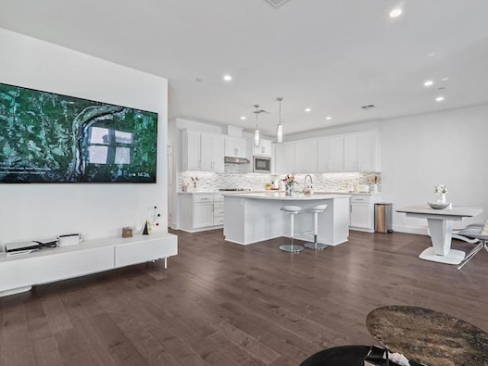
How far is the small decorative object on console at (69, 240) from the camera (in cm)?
310.7
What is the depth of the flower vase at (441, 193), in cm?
441.4
